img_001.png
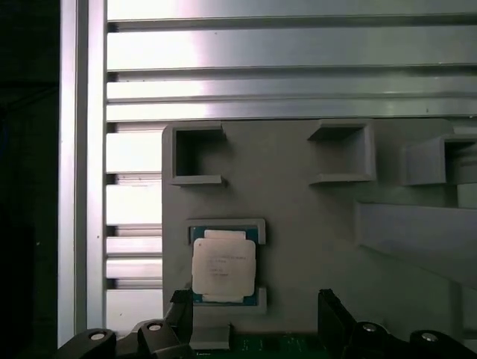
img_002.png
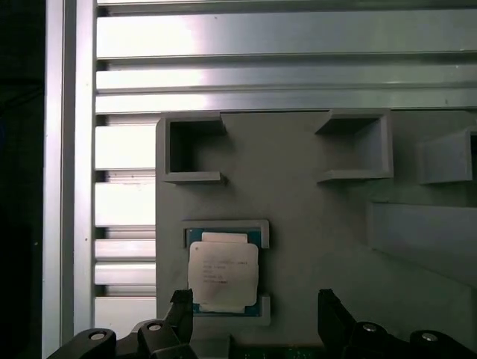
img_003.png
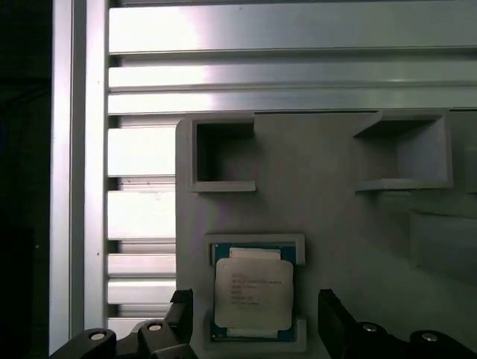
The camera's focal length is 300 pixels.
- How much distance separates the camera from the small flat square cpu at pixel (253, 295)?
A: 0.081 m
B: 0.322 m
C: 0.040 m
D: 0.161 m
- D: 0.161 m
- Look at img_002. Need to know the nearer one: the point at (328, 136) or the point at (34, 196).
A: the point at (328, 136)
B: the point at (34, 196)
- A: the point at (328, 136)
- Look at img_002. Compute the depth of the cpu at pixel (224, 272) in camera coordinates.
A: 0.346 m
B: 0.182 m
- B: 0.182 m
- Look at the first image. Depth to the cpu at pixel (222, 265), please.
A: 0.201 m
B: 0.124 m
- A: 0.201 m
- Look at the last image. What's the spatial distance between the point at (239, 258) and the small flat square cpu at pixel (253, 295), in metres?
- 0.021 m
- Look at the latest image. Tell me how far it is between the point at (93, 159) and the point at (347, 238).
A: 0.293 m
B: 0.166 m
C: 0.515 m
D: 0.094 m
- B: 0.166 m
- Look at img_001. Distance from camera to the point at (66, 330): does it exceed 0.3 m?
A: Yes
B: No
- B: No
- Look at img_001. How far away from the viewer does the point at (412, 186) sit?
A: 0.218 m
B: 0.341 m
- A: 0.218 m
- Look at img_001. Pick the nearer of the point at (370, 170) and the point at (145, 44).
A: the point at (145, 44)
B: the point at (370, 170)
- B: the point at (370, 170)
